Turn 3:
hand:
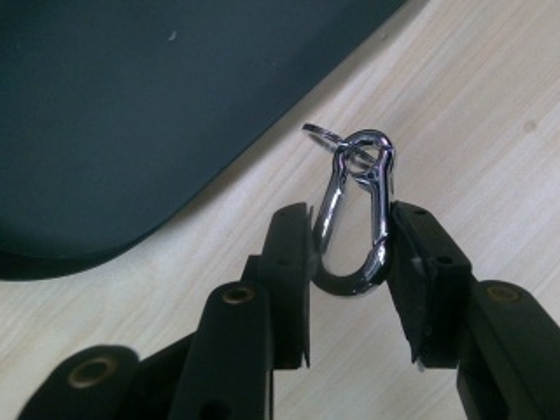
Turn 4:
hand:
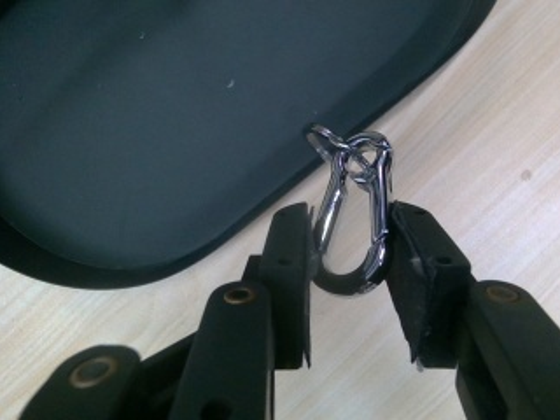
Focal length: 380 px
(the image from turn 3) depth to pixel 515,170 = 0.180 meters
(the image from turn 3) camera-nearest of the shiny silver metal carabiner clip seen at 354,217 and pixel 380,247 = Pixel 380,247
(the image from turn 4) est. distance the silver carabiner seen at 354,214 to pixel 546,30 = 0.148 meters
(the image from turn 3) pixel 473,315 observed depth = 0.068 meters
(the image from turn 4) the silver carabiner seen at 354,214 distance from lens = 0.210 meters
